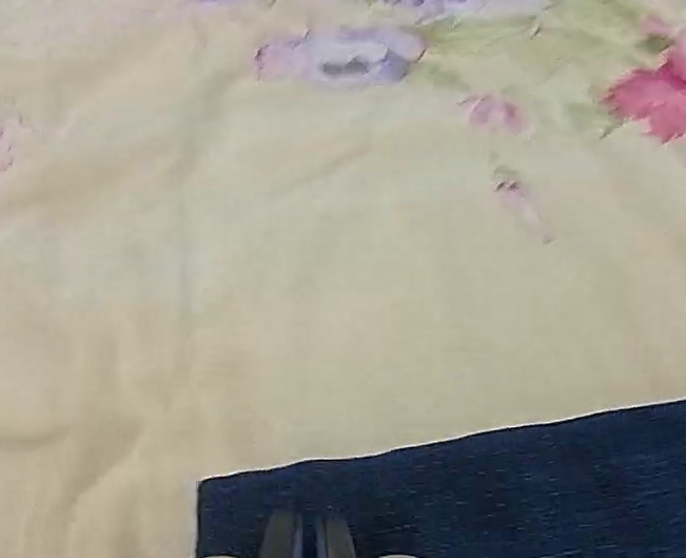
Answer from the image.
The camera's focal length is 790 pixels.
What's the depth of pixel (285, 46) in this frame? Report lengths in centimeters. Format: JSON
Answer: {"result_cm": 37.2}
Identify whichever of pixel (190, 118) and pixel (202, 268) lies farther from the camera. Format: JSON
Answer: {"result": "pixel (190, 118)"}
How far does the camera sit from pixel (6, 335)? Report lengths in centimeters. Format: JSON
Answer: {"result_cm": 23.3}
is the camera less than 40 centimetres away from pixel (20, 414)
Format: JSON
Answer: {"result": true}
How far into the scene is pixel (648, 368), counting from the camera? Report lengths in centimeters. Format: JSON
Answer: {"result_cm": 22.5}
What distance separates pixel (14, 173) from the camera? Report lengths in centimeters. Format: JSON
Answer: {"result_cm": 29.6}
Between pixel (202, 268) and pixel (14, 173), what's the distance? Report lengths in centimeters. Format: JSON
Answer: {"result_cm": 10.2}
